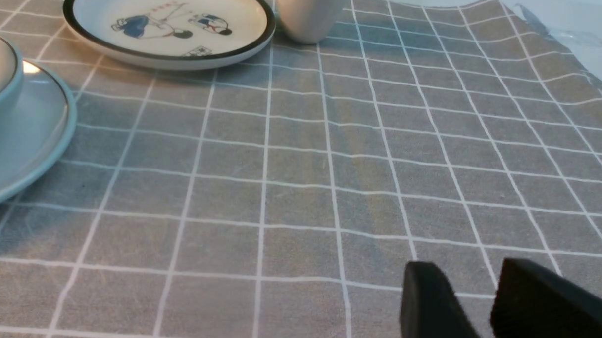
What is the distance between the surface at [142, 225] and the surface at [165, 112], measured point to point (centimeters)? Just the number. 11.1
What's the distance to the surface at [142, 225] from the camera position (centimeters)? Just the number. 26.4
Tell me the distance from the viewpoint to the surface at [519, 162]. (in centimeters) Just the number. 36.7
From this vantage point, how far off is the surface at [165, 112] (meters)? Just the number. 0.344
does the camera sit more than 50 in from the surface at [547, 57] Nope
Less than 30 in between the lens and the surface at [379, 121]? Yep
